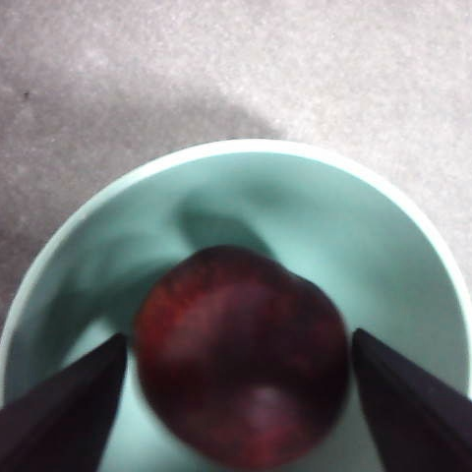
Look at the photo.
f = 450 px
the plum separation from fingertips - 0.028 m
